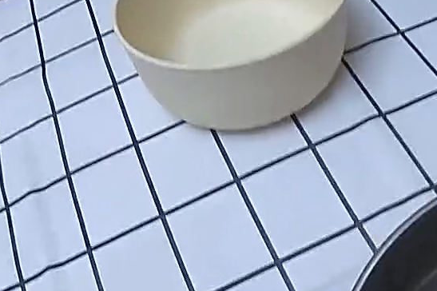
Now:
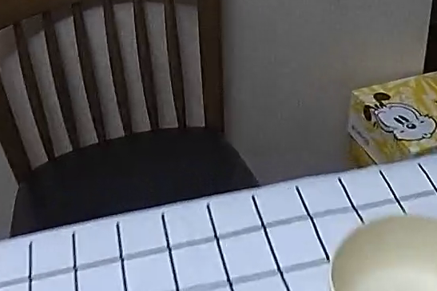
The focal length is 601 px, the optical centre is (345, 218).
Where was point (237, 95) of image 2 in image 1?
out of view
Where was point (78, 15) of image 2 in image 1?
out of view
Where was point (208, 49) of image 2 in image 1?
out of view
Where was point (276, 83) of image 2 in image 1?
out of view
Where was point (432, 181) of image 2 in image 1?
out of view
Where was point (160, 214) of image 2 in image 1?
out of view
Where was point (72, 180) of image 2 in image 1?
out of view
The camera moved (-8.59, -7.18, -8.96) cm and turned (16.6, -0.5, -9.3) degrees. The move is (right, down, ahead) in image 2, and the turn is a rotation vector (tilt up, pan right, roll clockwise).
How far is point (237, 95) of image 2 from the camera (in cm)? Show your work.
In image 1: out of view, so can't triangulate
Estimated depth ≈ 117.1 cm
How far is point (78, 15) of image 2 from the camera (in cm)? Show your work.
In image 1: out of view, so can't triangulate
Estimated depth ≈ 91.9 cm
